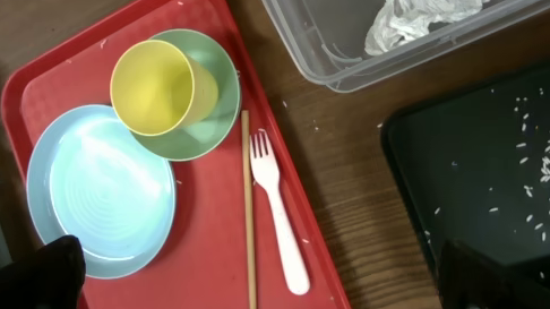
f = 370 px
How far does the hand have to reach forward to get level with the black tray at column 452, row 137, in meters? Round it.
0.21 m
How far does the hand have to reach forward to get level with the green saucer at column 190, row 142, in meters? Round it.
0.23 m
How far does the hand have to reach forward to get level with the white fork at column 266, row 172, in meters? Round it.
0.23 m
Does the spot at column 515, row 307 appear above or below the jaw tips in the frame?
below
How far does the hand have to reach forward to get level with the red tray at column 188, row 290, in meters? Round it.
0.20 m
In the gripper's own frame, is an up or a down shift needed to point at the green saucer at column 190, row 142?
down
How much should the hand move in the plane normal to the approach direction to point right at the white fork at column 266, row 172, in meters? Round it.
right by 0.01 m and down by 0.12 m
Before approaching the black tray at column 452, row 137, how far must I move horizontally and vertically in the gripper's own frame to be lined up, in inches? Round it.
right by 7 in and down by 3 in
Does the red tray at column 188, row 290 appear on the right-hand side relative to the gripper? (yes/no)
no
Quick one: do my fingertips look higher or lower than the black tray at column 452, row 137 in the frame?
lower
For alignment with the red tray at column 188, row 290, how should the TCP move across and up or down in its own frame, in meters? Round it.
left by 0.08 m and down by 0.25 m
